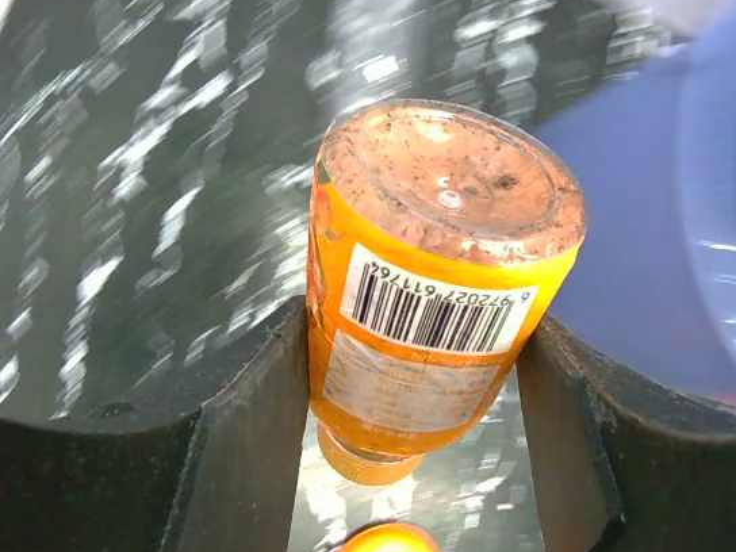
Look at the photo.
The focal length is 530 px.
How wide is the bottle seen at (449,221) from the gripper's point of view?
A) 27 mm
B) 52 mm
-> B) 52 mm
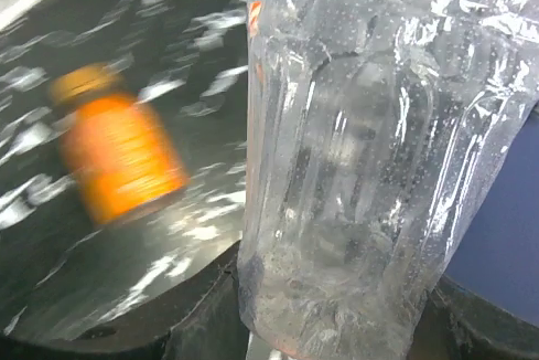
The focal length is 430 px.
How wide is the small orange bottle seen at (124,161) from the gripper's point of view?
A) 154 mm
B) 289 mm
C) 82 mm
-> C) 82 mm
